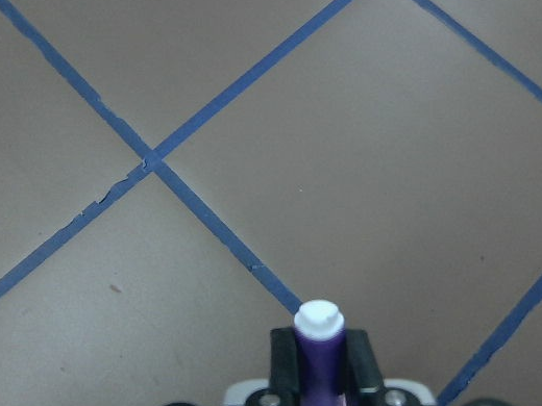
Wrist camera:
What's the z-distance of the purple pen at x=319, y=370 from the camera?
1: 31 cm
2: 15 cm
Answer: 2: 15 cm
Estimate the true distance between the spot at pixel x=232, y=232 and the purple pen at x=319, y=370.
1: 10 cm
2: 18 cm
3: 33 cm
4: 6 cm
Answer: 2: 18 cm
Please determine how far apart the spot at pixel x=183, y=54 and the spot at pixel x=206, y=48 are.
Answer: 2 cm
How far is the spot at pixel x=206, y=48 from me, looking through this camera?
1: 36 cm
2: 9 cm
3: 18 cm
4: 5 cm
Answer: 1: 36 cm
